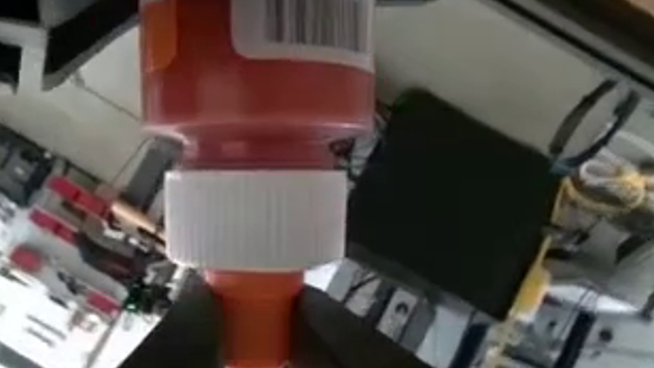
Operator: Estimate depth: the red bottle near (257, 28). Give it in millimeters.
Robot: 81 mm.
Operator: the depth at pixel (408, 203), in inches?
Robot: 93 in.
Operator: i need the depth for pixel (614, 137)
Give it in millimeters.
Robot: 2111 mm.
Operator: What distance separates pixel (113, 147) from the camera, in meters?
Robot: 4.67 m.
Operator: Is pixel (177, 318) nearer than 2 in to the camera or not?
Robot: No.
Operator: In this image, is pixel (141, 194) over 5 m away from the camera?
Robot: No.
